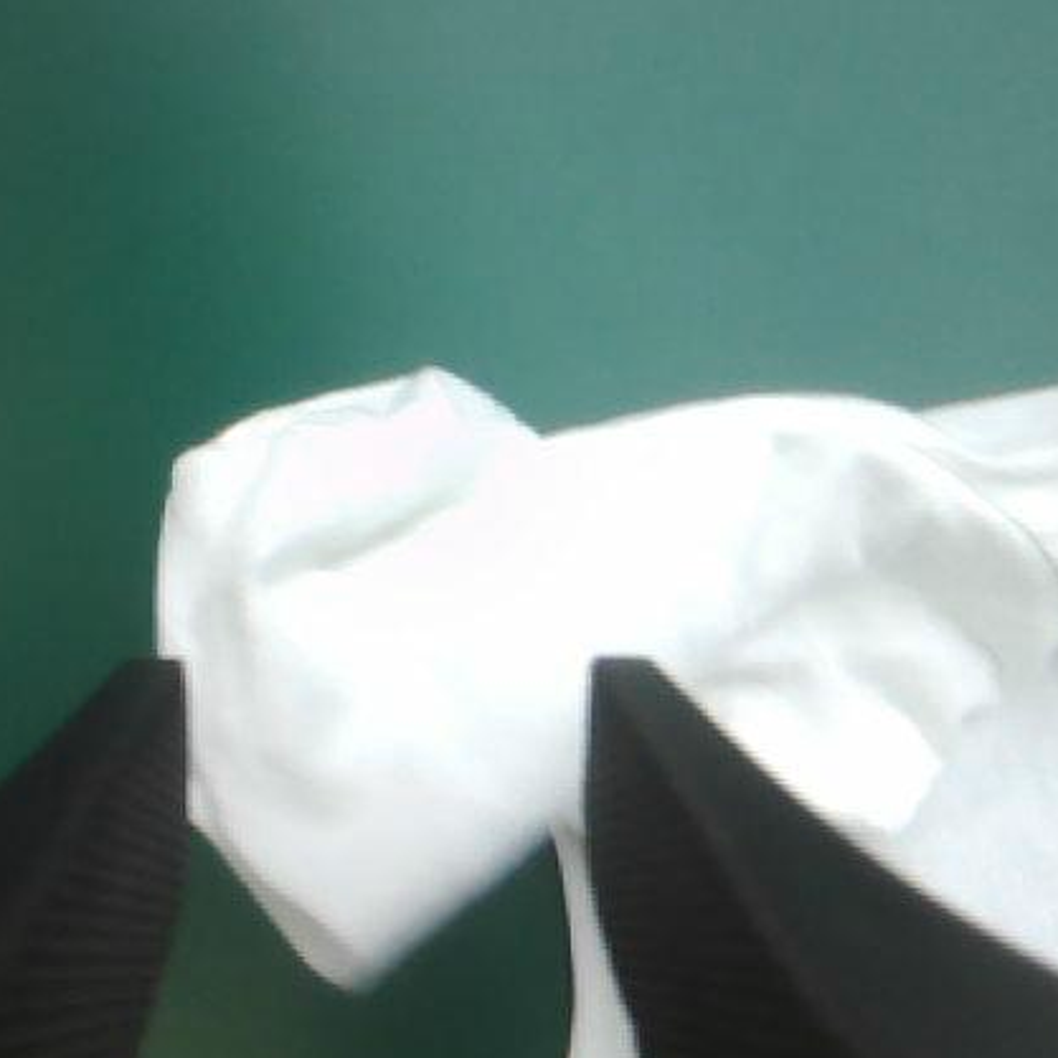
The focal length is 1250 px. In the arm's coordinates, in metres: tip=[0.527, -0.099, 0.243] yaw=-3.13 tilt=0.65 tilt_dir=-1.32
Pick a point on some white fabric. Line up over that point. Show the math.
White fabric: at (397, 574)
Spot straight below the gripper: (510, 750)
Gap right in the image ≈ -0.021 m
Gap up in the image ≈ 0.034 m
Image right, in the arm's axes = (cos(yaw), sin(yaw)) = (cos(-3.13), sin(-3.13)) = (-1.000, -0.012)
Image up, in the arm's axes = (-sin(yaw), cos(yaw)) = (0.012, -1.000)
Move = gap right × image right + gap up × image up = -0.021 × (-1.000, -0.012) + 0.034 × (0.012, -1.000) = (0.021, -0.034) m
New position = tip + move = (0.527, -0.099) + (0.021, -0.034) = (0.548, -0.133) m
Distance to move = √(0.021² + (-0.034)²) = 0.040 m
Already lined up (within 0.02 m)? 0.040 ≥ 0.02, so no
